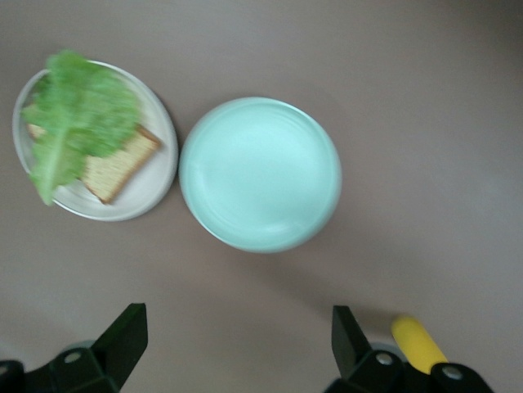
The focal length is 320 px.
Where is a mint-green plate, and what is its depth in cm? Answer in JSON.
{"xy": [260, 172], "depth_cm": 42.0}
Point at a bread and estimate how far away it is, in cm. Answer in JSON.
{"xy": [106, 175], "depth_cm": 40.4}
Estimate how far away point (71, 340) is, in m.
0.510
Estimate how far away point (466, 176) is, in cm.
42.9
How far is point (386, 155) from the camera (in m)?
0.420
